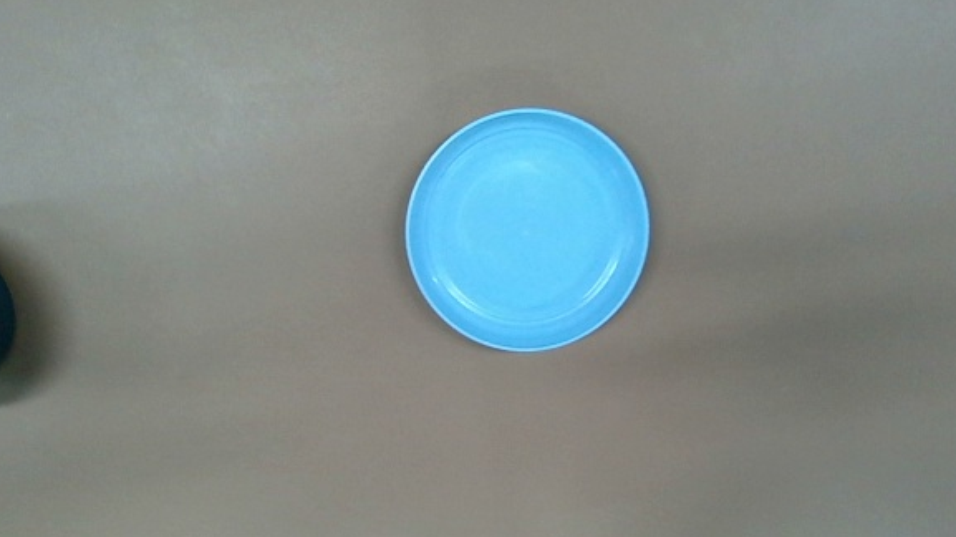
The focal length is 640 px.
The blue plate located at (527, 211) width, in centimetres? About 19.7 cm
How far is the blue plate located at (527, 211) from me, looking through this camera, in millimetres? About 530 mm
